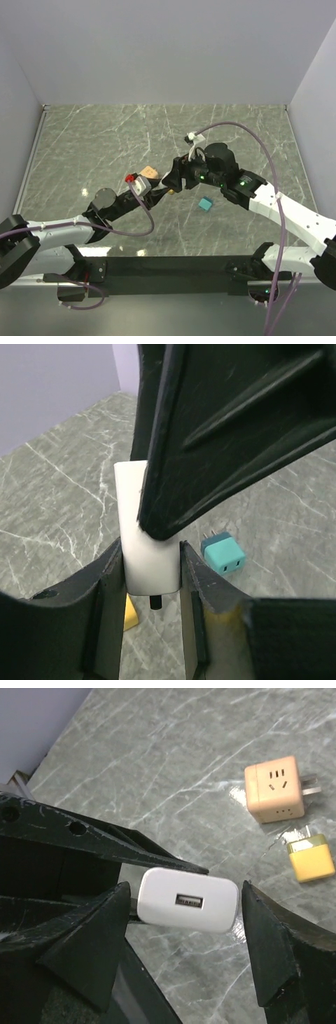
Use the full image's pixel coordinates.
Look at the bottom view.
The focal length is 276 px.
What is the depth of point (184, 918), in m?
0.125
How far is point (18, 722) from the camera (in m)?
0.567
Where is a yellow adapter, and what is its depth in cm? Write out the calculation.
Location: (312, 861)
Opposite edges: (304, 837), (318, 879)
Apparent span = √((318 − 304)² + (879 − 837)²) = 44 px
True span ≈ 4.7 cm
Distance = focal length × true span / apparent span = 276 × 4.7 / 44 = 29.5 cm
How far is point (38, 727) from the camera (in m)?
0.597
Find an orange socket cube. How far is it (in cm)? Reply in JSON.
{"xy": [273, 791], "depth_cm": 29.5}
